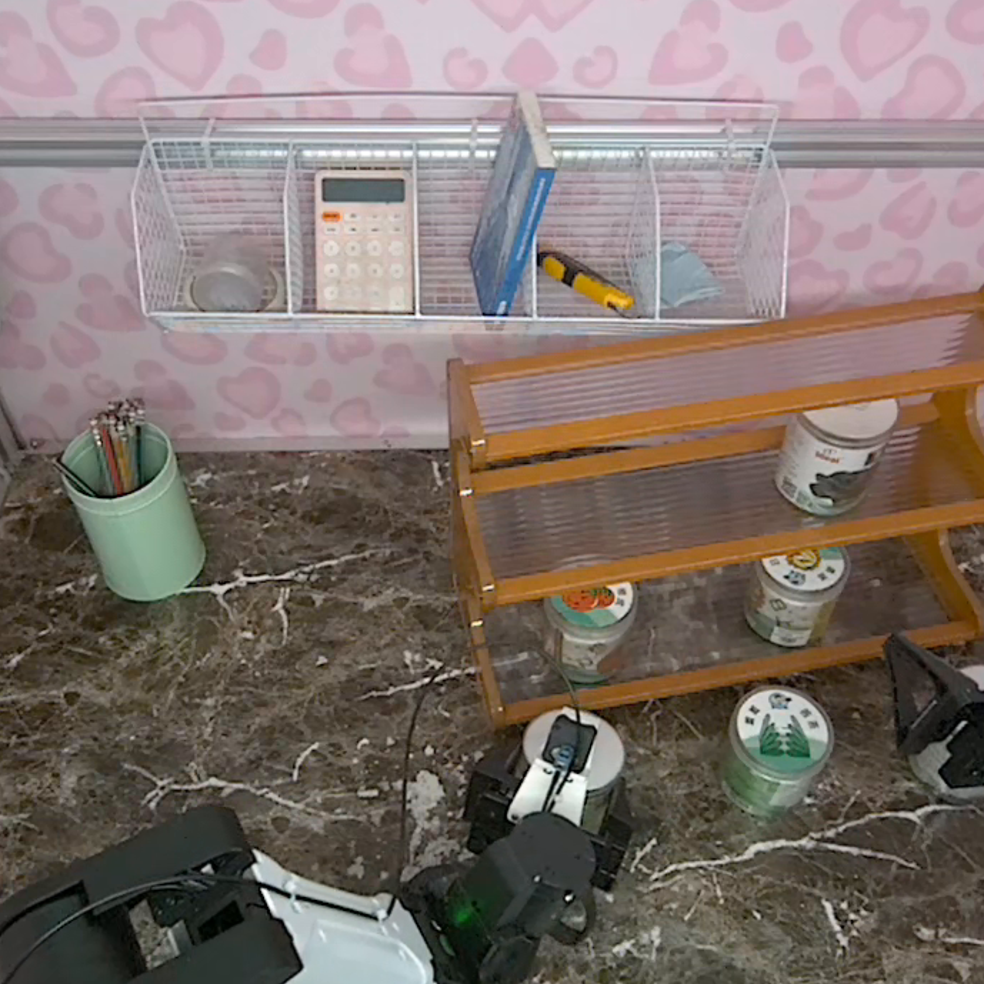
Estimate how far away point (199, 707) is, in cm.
102.0
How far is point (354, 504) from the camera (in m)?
1.18
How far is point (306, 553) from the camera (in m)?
1.14
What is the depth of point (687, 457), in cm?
97.9
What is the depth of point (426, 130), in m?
0.96
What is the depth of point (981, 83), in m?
0.95
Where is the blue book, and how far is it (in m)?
(511, 212), 0.897 m
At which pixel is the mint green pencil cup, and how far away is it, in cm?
(144, 543), 103.5 cm
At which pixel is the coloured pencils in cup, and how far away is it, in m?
(117, 430), 1.002 m
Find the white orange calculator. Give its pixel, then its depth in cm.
(364, 214), 95.9 cm
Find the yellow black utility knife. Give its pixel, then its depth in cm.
(577, 279), 97.0 cm
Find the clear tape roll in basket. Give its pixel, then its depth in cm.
(240, 283), 96.0 cm
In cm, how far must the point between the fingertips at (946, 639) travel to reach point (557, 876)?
32.6
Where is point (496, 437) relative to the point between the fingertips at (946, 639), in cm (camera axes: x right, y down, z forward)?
-31.5, -14.8, 6.9
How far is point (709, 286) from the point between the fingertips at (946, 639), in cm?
41.9
